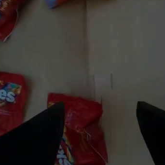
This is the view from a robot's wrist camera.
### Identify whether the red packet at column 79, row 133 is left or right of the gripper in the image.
left

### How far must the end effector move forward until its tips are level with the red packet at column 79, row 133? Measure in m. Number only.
0.010

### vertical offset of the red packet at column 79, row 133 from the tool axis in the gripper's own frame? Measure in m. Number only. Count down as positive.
0.030

